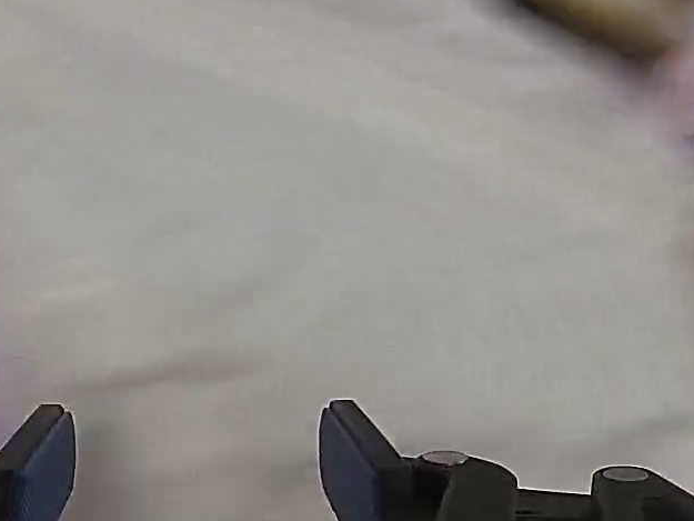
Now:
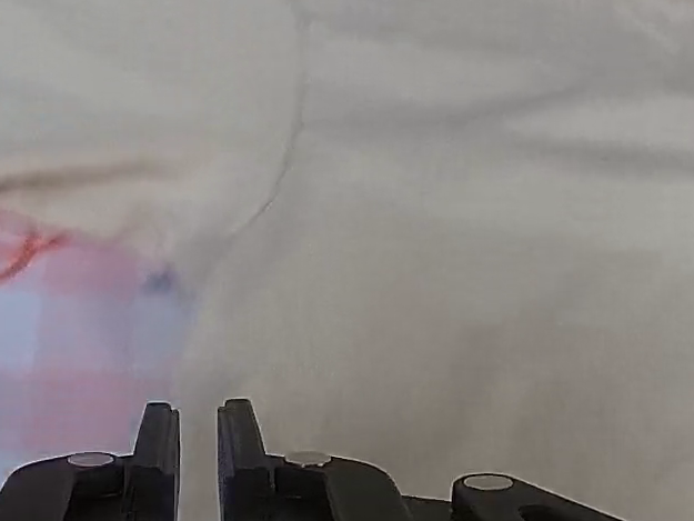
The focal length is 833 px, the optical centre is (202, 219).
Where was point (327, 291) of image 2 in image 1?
[20, 82]
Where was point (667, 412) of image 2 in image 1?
[291, 204]
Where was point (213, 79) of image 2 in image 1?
out of view
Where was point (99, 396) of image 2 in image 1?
out of view
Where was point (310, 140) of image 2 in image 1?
out of view
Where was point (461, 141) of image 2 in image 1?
[143, 16]
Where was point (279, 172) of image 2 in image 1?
out of view
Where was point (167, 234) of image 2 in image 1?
out of view
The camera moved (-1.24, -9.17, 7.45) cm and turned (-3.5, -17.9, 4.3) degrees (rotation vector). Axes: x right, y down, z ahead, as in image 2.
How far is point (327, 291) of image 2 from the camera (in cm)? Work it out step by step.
Match in image 1: (20, 82)
Lens distortion: small
Corrected for the turn = (20, 82) rotated by (3.5, 17.9, -4.3) degrees = (271, 36)
Disparity in y = 36 - 291 = -255 px
Pixels from centre = 36 - 219 = -183 px
Depth = (focal length * move down - pixels from centre * move ahead) / disparity = (833 * (-9.17) - (-183) * 7.45) / (-255) = (-7638.61 - (-1363.35)) / (-255) = -6275.26 / (-255) = 24.6 cm
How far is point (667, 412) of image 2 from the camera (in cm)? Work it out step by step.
Match in image 1: (291, 204)
Lens distortion: too large to triangulate
Depth ~ 22.5 cm
